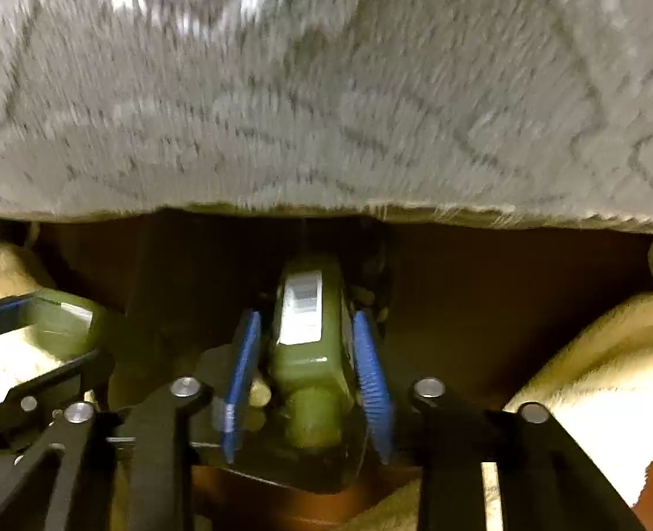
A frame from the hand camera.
I'd like the distance from the camera to the spot at (516, 292). Roughly is fine.
=> 34 centimeters or so.
Find the depth of the spot at (53, 90). Roughly is fine.
=> About 7 centimeters from the camera.
Which one is less deep in the scene, the spot at (574, 308) or the spot at (365, 55)?
=> It's the spot at (365, 55).
Out of the spot at (233, 359) and the spot at (73, 29), which one is the farther away?
=> The spot at (233, 359) is further.
In the actual world, the spot at (516, 292) is how far from the spot at (53, 90)? Roughly is fine.
=> 39 centimeters or so.
